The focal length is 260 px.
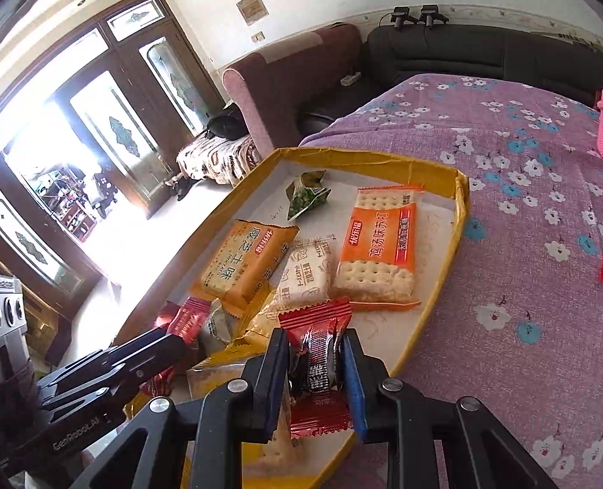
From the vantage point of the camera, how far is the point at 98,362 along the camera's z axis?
0.446 feet

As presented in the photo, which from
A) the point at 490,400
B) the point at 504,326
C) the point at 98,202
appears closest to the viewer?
the point at 490,400

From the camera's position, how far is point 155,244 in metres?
2.164

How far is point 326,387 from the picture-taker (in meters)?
0.098

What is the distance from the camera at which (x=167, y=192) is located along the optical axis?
2783 millimetres

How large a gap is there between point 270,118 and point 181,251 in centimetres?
116.6

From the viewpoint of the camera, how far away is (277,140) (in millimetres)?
1310

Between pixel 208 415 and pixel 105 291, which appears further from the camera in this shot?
pixel 105 291

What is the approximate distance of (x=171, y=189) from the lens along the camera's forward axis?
2781mm

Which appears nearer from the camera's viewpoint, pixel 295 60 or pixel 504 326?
pixel 504 326

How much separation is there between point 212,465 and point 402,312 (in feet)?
0.519

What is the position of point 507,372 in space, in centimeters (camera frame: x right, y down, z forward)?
(13.2, 7.8, 11.3)

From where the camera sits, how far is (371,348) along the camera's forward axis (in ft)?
0.531

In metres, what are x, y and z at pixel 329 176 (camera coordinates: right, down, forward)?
(0.031, -0.079, 0.292)

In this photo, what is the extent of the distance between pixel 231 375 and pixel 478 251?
0.207 meters

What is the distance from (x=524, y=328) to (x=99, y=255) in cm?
378.6

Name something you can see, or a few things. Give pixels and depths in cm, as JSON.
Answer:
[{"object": "shallow yellow-rimmed tray", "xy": [369, 156], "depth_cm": 24.6}, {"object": "orange cracker pack", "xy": [379, 248], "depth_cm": 19.0}]

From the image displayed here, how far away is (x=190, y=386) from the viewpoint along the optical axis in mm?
150
